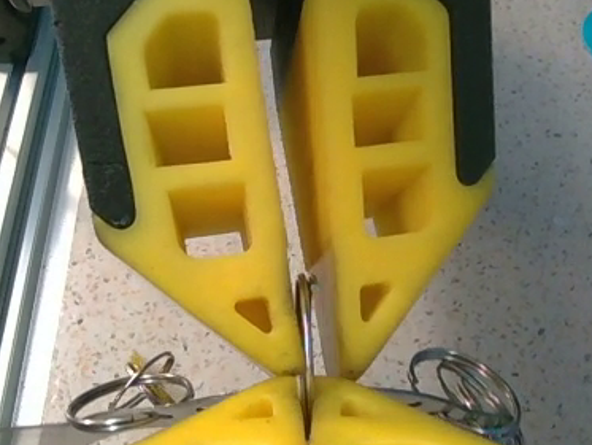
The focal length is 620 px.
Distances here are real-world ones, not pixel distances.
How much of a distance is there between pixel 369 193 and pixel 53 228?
0.29 meters

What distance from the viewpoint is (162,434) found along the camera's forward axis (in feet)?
0.25

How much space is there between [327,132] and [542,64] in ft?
1.28

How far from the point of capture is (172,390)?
307mm

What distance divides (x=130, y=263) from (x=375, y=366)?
25.3 centimetres

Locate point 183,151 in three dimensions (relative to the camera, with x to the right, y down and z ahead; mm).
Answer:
(-17, -11, 93)

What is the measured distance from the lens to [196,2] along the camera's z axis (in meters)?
0.08

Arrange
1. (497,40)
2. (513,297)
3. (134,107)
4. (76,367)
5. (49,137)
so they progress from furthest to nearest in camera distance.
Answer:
(497,40)
(49,137)
(513,297)
(76,367)
(134,107)

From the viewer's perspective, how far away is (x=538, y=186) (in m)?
0.38

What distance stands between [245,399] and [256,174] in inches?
1.20

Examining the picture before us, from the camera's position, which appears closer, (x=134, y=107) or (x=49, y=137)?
(x=134, y=107)

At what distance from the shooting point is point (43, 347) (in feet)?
1.04

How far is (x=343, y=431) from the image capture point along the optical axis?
0.07 meters

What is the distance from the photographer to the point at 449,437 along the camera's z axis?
0.07 m

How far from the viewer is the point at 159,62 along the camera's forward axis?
3.44 inches

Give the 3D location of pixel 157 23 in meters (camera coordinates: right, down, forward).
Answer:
(-0.019, -0.027, 0.083)

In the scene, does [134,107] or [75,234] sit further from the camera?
[75,234]

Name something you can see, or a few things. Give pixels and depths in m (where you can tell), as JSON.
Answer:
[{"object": "keyring", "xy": [302, 307]}, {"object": "key", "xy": [305, 340], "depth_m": 0.093}]
